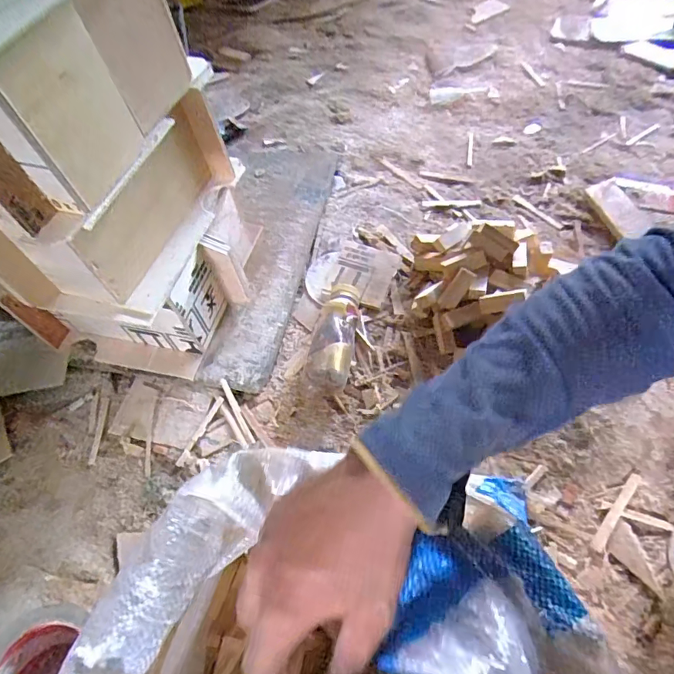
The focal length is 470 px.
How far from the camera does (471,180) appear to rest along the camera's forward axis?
0.784m

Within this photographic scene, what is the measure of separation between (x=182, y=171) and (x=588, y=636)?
0.570 metres

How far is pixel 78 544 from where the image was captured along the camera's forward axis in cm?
51.3

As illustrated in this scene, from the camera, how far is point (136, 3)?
0.411 m

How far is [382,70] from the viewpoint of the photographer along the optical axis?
1.011 m

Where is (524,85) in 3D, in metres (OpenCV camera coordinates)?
(0.367, -0.490, 0.920)

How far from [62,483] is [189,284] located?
28.1 centimetres

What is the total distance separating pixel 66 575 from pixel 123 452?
0.449 feet

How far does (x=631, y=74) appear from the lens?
2.898ft

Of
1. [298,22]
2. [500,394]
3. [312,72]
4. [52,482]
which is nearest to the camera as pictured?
[500,394]

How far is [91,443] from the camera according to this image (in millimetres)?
581

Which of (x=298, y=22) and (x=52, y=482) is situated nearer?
(x=52, y=482)

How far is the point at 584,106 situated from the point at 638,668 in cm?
85.5

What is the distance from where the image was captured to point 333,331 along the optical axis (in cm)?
57.8

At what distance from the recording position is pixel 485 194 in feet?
2.506

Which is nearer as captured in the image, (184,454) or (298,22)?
(184,454)

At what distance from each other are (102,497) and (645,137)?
0.972 metres

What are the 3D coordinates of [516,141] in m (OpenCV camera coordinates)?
(0.311, -0.340, 0.818)

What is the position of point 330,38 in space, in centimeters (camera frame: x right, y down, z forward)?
(-1.6, -71.3, 112.0)

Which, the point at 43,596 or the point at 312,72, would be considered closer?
the point at 43,596

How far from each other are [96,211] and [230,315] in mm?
268

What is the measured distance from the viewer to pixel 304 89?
0.981m

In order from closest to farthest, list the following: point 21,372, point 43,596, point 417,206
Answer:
point 43,596 < point 21,372 < point 417,206
